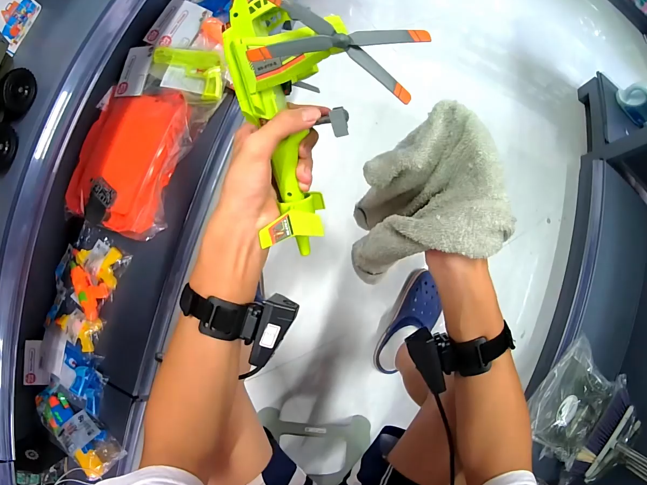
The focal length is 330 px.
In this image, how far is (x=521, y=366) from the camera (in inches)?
36.40

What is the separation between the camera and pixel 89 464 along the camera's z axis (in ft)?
1.91

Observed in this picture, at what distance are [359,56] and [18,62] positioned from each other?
0.53 m

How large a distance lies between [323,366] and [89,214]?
74.5 centimetres

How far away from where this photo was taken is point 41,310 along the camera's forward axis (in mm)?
652

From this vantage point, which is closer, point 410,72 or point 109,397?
point 109,397

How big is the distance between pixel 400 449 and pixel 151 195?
72.3 centimetres

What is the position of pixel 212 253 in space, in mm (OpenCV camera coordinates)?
(-96, 9, 276)

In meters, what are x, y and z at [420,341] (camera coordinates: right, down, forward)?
(0.100, 0.096, 0.313)

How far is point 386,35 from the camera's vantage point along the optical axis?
0.642 ft

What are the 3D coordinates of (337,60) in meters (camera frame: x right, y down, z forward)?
(0.063, -0.552, 0.906)

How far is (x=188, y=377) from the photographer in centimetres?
26.4

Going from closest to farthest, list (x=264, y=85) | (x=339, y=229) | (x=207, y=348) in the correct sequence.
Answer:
(x=264, y=85)
(x=207, y=348)
(x=339, y=229)

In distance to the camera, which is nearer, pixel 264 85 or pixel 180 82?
pixel 264 85

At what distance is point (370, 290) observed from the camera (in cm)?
91.0

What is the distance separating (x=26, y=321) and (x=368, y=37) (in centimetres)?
96.5

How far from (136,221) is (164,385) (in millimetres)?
527

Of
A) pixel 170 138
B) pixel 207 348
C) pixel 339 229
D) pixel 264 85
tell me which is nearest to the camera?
pixel 264 85

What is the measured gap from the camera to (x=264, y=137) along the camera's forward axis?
0.25 m

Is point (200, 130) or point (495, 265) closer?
point (200, 130)

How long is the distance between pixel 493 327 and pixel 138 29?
1.02m

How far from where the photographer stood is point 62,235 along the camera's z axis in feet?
2.25

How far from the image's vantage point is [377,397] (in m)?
0.89
